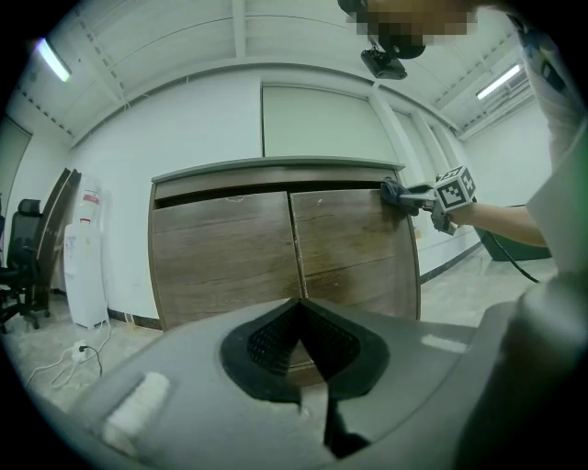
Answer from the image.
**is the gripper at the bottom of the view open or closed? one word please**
open

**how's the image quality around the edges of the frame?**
dark corners, fisheye distortion

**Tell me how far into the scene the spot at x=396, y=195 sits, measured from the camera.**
around 32.4 cm

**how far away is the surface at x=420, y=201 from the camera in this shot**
around 27.4 cm

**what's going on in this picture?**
a fisheye view from a gripper shows a wooden cabinet with two doors in a white room, while a person on the right holds another gripper device up to the cabinet's top right corner.

